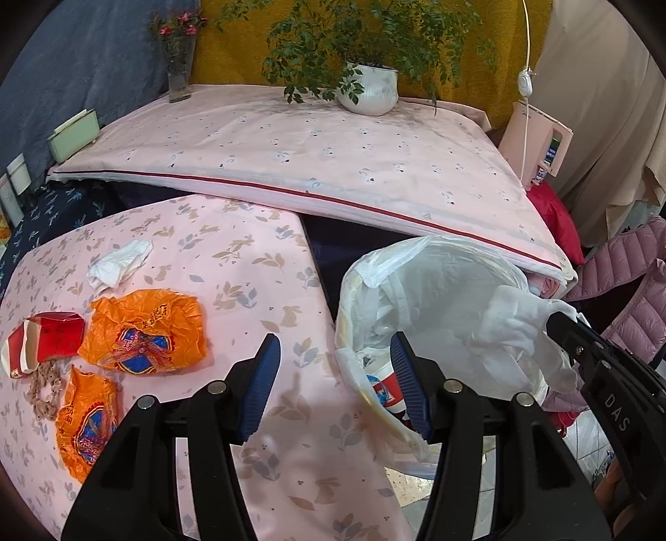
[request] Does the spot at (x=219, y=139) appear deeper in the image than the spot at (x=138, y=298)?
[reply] yes
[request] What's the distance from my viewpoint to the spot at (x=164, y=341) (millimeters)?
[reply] approx. 195 mm
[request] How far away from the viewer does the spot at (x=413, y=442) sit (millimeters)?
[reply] approx. 152 mm
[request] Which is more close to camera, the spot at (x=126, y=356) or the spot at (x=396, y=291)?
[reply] the spot at (x=126, y=356)
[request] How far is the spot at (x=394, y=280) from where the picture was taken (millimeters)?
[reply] approx. 308 mm
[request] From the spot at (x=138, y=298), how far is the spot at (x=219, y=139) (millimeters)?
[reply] approx. 342 mm
